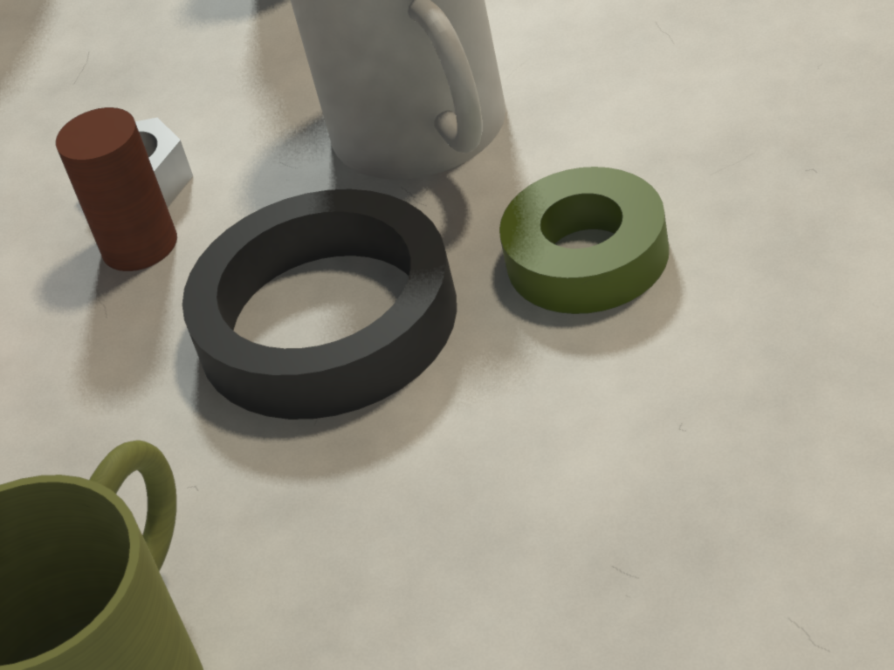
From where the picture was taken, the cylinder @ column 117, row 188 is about 738 mm away.
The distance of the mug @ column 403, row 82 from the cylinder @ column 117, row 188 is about 122 mm.
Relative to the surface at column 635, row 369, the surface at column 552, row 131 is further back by 108 mm.
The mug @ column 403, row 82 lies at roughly 743 mm from the camera.
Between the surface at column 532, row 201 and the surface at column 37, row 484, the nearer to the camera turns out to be the surface at column 37, row 484.
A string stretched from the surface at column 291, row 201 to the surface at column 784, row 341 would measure 206 mm.
